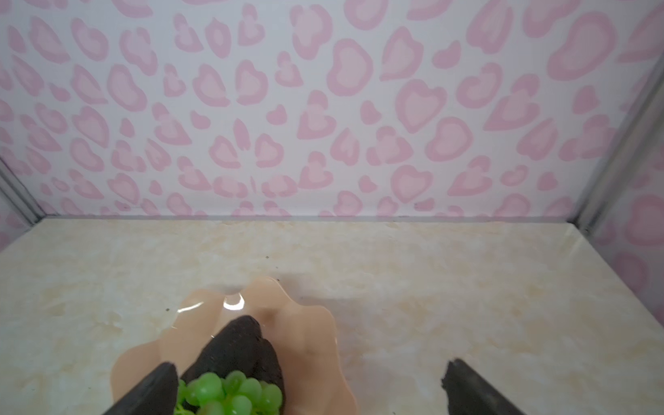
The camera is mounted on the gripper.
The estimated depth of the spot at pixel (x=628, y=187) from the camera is 461 mm.
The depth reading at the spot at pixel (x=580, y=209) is 511 mm.
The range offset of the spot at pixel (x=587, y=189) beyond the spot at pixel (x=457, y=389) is 411 mm.
